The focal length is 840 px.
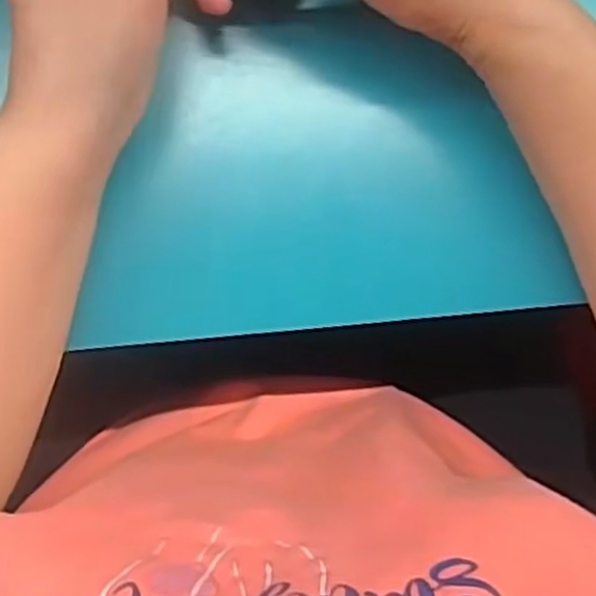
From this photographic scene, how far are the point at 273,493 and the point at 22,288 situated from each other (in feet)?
0.386

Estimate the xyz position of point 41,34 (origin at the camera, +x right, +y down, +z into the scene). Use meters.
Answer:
(-0.086, -0.088, 0.270)

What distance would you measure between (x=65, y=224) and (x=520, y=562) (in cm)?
18.4

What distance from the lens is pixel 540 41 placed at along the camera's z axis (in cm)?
29.5

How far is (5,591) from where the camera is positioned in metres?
0.236

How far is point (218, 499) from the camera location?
0.310m

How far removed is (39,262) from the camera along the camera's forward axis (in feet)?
0.960

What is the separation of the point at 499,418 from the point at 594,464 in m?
0.062

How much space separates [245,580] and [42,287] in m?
0.124

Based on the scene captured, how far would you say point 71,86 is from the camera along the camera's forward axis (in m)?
0.271

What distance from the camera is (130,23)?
0.274 m

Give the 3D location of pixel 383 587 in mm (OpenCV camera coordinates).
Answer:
(24, 80, 241)

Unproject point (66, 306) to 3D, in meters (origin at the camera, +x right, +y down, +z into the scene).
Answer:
(-0.088, 0.003, 0.317)

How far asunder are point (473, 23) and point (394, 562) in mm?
184

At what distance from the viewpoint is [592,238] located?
32.0cm

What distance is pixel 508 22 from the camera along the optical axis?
0.293 m

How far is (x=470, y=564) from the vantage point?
9.57 inches

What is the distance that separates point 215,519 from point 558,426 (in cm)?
31.2
